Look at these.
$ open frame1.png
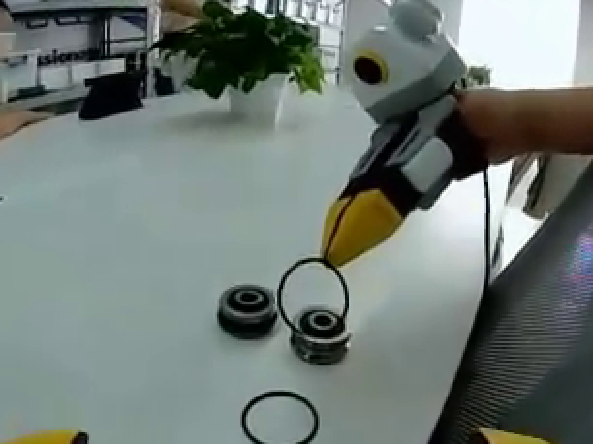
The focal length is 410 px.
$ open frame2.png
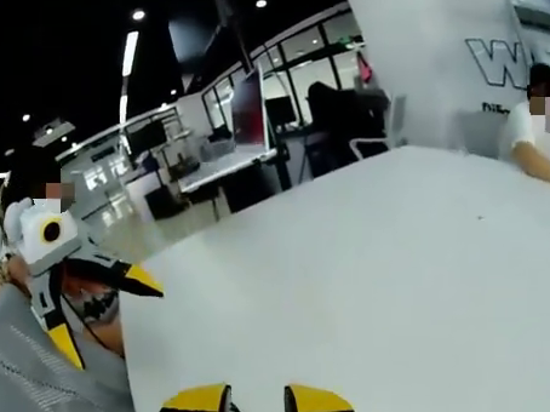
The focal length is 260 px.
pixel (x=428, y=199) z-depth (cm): 48
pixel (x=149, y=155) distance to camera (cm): 370
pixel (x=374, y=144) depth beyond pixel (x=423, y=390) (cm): 164
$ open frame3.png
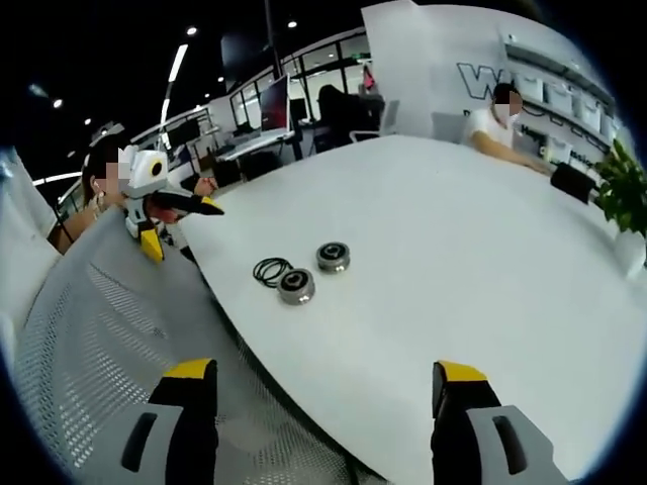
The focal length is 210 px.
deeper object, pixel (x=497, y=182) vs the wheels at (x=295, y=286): pixel (x=497, y=182)
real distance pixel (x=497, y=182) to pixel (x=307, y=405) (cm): 68
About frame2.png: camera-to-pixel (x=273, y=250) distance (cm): 42
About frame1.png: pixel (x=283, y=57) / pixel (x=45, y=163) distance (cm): 57
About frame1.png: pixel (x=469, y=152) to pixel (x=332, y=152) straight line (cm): 50
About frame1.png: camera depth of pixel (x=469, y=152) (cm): 28
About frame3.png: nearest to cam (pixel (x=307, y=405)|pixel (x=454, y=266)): pixel (x=307, y=405)
